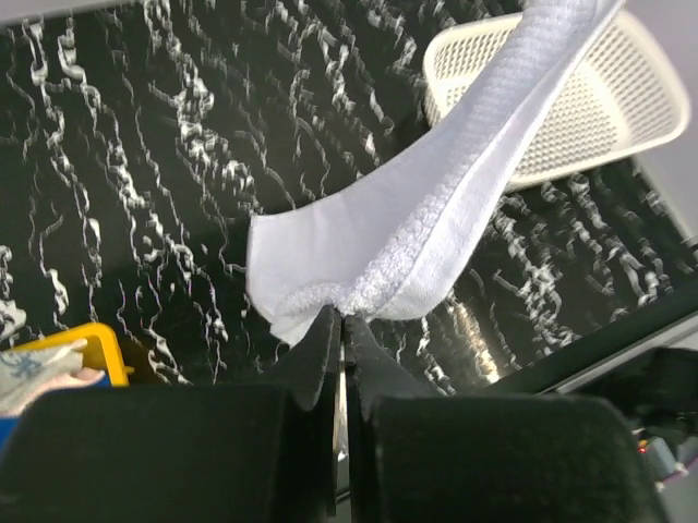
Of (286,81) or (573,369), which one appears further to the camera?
(286,81)

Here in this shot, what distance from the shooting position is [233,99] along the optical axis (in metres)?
0.59

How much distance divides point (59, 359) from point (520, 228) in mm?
564

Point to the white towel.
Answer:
[458, 185]

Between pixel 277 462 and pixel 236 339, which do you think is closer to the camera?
pixel 277 462

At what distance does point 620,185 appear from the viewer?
63.2cm

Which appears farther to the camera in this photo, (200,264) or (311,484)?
(200,264)

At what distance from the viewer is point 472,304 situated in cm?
54.7

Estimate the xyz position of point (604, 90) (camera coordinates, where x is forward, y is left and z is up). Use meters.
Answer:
(0.669, -0.404, 0.278)

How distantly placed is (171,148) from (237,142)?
8.5 cm

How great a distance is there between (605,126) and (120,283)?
725 mm

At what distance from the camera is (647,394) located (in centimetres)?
42.9

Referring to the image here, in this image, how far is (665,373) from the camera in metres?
0.42

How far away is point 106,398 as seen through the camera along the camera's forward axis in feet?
0.11

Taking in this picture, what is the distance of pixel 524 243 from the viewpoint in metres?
0.58

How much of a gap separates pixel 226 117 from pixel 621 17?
594 millimetres

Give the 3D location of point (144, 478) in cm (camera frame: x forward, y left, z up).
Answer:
(3.0, 1.5, -1.5)

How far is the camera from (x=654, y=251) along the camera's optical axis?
607 millimetres
